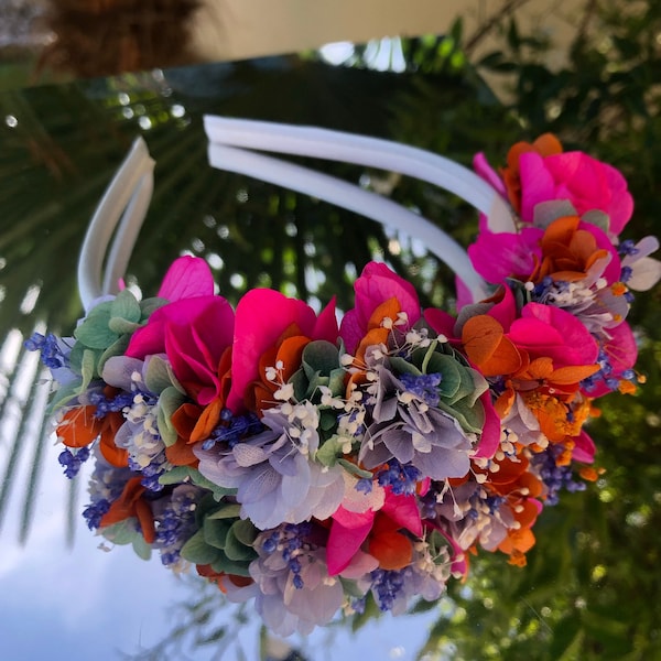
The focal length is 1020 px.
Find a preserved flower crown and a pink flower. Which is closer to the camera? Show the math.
Preserved flower crown: at (358, 409), depth ≈ 24.0 cm
Pink flower: at (559, 181), depth ≈ 32.6 cm
Depths: 24.0 < 32.6
Closer to the camera: preserved flower crown
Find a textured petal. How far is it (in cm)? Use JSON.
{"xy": [262, 334], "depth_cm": 24.9}
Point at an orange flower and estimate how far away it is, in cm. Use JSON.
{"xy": [567, 251], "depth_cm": 29.1}
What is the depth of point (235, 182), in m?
0.475
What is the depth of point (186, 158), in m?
0.487
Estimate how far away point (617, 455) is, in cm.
38.5
